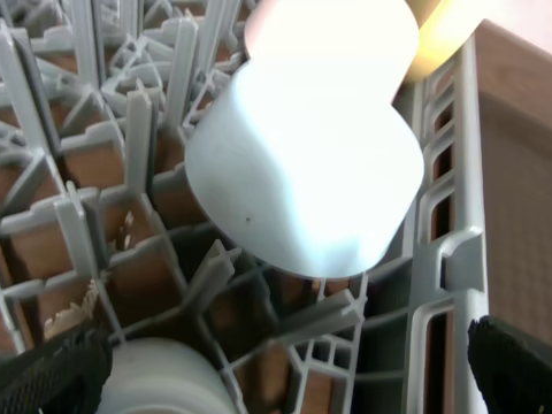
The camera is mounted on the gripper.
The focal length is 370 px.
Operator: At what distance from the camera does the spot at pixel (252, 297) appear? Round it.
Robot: roughly 21 centimetres
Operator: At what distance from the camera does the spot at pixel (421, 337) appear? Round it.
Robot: roughly 18 centimetres
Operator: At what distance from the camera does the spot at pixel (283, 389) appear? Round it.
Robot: roughly 20 centimetres
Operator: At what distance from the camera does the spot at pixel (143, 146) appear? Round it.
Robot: roughly 18 centimetres
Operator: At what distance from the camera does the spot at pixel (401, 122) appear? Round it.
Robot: roughly 19 centimetres
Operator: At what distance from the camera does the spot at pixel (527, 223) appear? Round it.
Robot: roughly 34 centimetres
